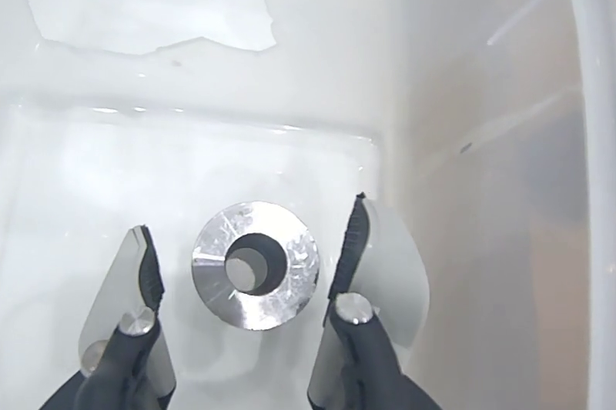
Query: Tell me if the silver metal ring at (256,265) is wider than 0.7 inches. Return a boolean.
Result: True
